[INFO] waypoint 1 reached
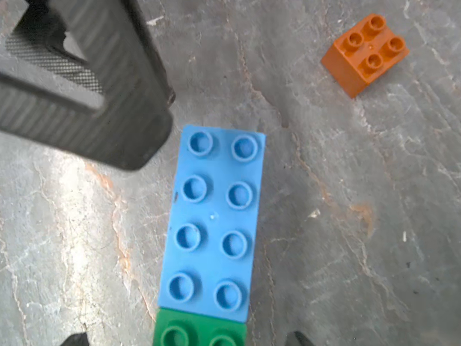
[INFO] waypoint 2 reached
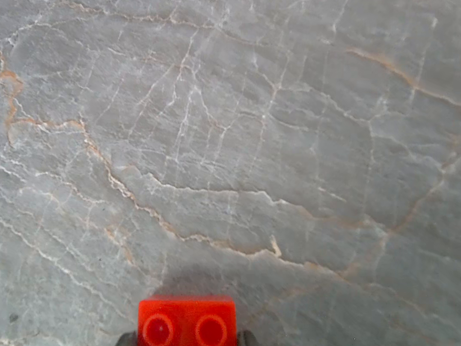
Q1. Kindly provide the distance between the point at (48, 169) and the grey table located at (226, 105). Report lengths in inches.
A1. 3.4

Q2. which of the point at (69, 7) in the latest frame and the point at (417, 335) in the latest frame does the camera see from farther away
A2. point at (69, 7) in the latest frame

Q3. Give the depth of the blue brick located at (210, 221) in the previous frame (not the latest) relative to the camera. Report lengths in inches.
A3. 4.0

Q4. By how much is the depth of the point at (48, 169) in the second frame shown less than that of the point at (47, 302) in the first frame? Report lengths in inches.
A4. 1.6

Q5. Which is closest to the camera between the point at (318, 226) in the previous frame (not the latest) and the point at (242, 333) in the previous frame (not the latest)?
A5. point at (242, 333) in the previous frame (not the latest)

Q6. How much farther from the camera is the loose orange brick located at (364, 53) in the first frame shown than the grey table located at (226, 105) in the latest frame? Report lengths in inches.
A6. 2.2

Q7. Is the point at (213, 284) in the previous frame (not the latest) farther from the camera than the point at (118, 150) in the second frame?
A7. No.

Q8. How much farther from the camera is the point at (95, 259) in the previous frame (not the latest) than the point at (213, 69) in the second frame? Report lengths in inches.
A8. 1.1

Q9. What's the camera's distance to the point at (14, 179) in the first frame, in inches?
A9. 6.7

